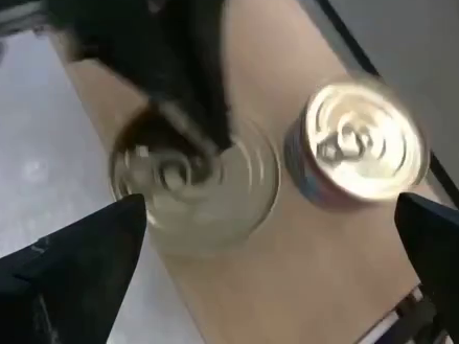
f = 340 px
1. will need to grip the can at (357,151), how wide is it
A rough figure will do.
approximately 3 inches
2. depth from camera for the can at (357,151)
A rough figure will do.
approximately 8 inches
